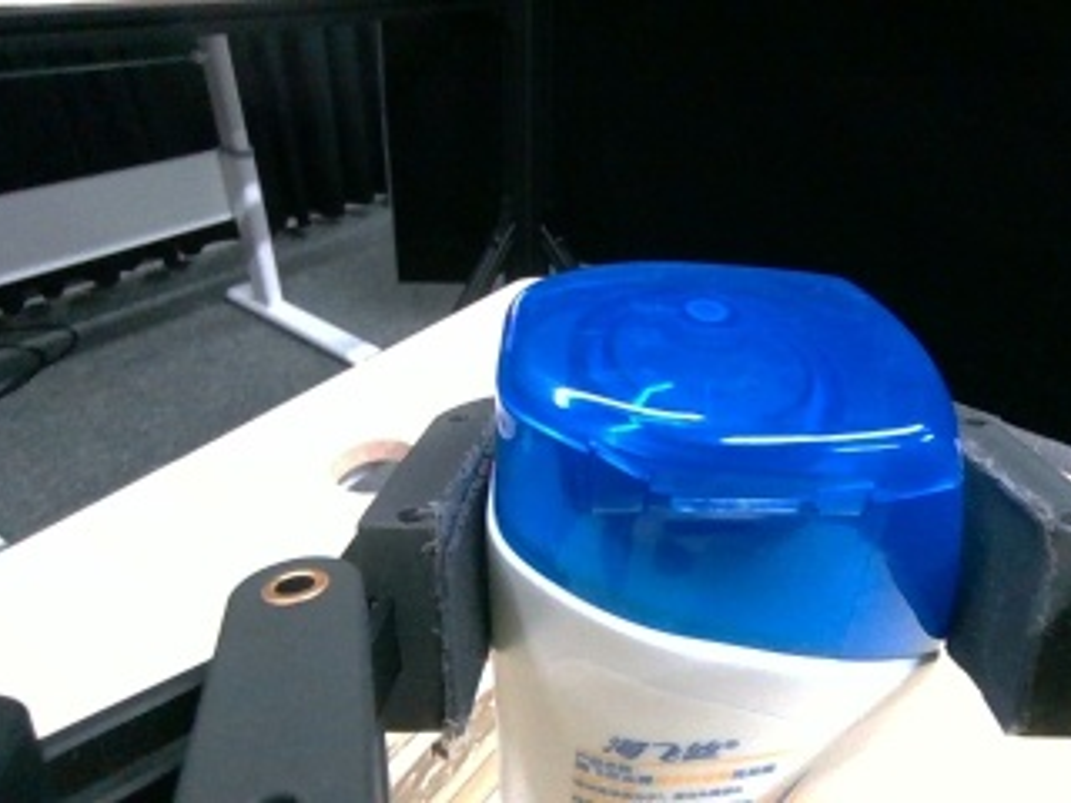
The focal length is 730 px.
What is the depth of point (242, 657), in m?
0.057
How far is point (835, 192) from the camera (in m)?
1.080
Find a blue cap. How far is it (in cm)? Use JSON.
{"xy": [727, 460], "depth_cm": 6.8}
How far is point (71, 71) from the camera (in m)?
1.558
